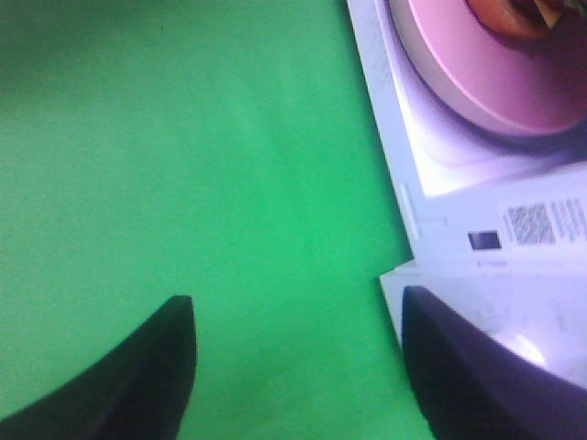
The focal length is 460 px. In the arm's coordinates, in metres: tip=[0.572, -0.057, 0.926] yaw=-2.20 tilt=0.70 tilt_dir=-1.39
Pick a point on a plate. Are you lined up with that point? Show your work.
Plate: at (477, 78)
Spot straight below the gripper: (142, 289)
Error right in the image: about 0.202 m
Error up in the image: about 0.142 m
Image right, in the arm's axes = (cos(yaw), sin(yaw)) = (cos(-2.20), sin(-2.20)) = (-0.589, -0.808)
Image up, in the arm's axes = (-sin(yaw), cos(yaw)) = (0.808, -0.589)
Move = error right * image right + error up * image up = 0.202 * (-0.589, -0.808) + 0.142 * (0.808, -0.589) = (-0.004, -0.247) m
New position = tip + move = (0.572, -0.057) + (-0.004, -0.247) = (0.568, -0.304) m
Distance to move = sqrt((-0.004)^2 + (-0.247)^2) = 0.247 m
Lined up (within 0.02 m)? 0.247 >= 0.02, so no
